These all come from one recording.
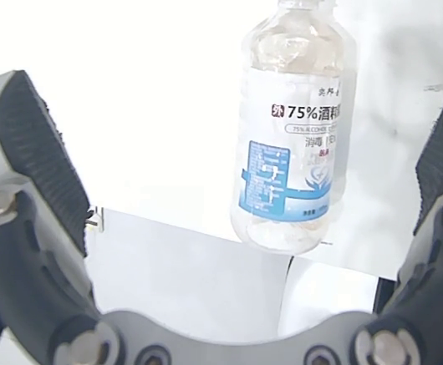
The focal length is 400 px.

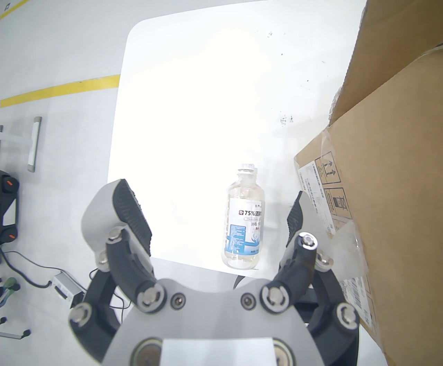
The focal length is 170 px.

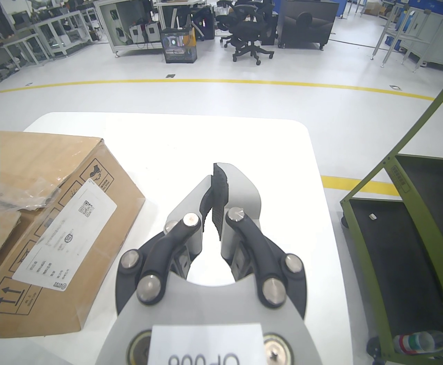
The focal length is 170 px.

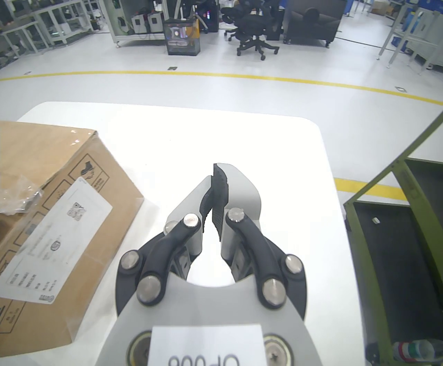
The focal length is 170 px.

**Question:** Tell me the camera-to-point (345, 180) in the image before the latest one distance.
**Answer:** About 109.6 centimetres.

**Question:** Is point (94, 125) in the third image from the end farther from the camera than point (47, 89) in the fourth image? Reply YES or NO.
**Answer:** NO.

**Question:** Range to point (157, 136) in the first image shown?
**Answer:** About 33.4 centimetres.

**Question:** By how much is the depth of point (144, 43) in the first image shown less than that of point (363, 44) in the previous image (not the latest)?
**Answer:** 256.0 centimetres.

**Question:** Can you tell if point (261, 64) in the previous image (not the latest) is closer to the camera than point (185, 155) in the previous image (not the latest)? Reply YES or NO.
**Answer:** NO.

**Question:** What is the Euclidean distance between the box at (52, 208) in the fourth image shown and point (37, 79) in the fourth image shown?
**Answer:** About 363.6 centimetres.

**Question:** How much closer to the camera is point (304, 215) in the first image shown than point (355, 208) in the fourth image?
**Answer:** 56.6 centimetres.

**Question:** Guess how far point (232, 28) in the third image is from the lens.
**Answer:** About 228.2 centimetres.

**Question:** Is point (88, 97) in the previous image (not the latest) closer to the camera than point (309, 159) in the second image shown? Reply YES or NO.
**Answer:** NO.

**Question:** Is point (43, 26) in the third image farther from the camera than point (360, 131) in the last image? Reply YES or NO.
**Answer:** YES.

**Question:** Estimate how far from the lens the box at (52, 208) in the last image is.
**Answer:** About 16.6 centimetres.

